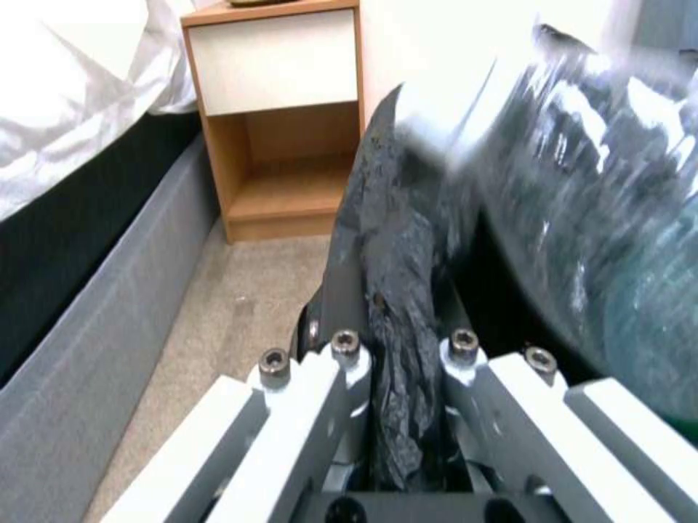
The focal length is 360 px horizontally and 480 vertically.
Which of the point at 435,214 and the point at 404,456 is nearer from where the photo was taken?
the point at 404,456

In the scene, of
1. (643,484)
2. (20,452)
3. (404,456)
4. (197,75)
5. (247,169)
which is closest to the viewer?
(643,484)

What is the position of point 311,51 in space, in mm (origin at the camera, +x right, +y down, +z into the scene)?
(-80, -349, 792)

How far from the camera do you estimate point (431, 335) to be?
9.3cm

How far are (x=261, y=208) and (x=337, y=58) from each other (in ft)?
1.232

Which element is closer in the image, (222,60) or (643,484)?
(643,484)

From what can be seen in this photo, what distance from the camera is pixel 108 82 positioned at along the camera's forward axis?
1.794 ft

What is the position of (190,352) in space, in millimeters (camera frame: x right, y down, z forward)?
(-326, 145, 733)

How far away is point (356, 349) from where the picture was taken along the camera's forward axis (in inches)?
3.53

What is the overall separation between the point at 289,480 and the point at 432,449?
39mm

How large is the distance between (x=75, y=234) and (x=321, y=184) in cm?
62.3

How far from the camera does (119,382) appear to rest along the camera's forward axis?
0.606 m

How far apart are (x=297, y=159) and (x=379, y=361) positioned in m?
1.150

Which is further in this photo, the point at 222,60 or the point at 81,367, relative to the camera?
the point at 222,60

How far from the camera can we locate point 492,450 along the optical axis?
0.266 feet

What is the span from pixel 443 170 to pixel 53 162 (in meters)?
0.558

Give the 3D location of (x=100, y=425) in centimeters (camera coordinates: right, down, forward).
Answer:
(-39.1, 19.8, 55.7)

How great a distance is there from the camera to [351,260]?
0.115 meters

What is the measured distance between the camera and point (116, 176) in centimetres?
68.5

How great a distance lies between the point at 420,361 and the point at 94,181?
2.361 feet

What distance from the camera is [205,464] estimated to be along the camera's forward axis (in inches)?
2.59

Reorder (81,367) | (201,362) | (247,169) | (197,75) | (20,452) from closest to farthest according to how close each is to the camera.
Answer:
(20,452), (81,367), (201,362), (197,75), (247,169)

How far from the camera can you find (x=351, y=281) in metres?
0.109
